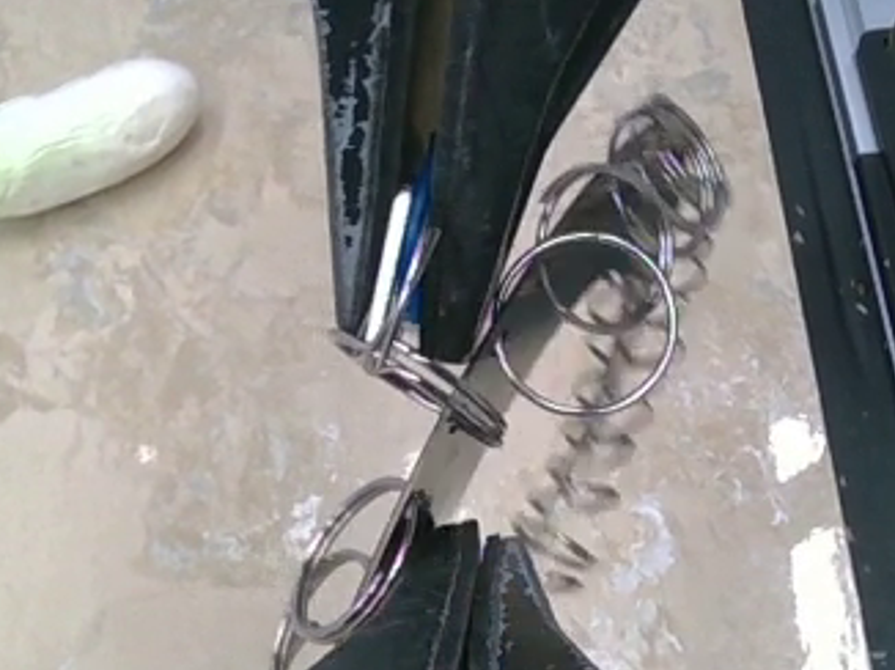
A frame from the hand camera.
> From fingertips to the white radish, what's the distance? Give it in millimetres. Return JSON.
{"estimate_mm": 435}
